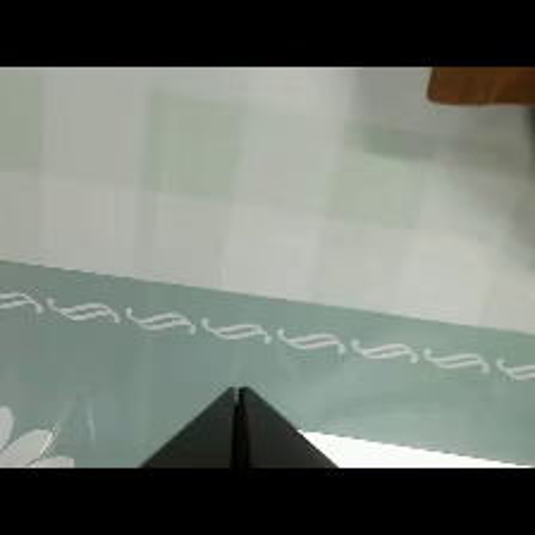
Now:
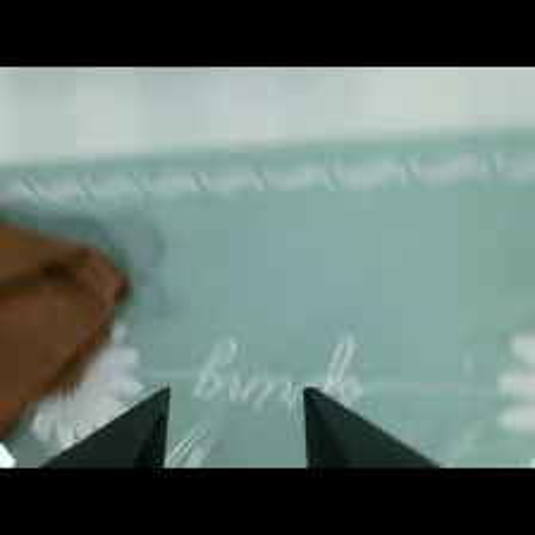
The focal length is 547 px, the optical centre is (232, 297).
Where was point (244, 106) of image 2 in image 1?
[250, 269]
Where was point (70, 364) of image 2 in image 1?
out of view
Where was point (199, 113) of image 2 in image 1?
[197, 265]
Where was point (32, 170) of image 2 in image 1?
out of view
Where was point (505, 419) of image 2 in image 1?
out of view
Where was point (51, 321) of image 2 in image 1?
out of view
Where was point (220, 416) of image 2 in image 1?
out of view
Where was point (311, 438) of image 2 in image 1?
on the gripper
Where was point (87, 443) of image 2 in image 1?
on the gripper
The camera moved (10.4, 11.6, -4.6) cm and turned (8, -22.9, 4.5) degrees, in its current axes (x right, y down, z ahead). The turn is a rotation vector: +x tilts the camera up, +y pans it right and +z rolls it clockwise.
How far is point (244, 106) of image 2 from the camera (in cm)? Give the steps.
In image 1: (250, 269)
Lens distortion: small
With the camera's turn undone = (250, 269) rotated by (-8, 22.9, -4.5) degrees = (486, 337)
Disparity in x = 486 - 244 = 242 px
Pixels from centre = 486 - 232 = 254 px
Depth = (focal length * move right - pixels from centre * move ahead) / disparity = (547 * 10.4 - 254 * (-4.6)) / 242 = (5688.8 - (-1168.4)) / 242 = 6857.2 / 242 = 28.3 cm
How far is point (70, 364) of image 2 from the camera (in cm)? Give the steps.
In image 1: out of view, so can't triangulate
Depth by eye: about 35.9 cm
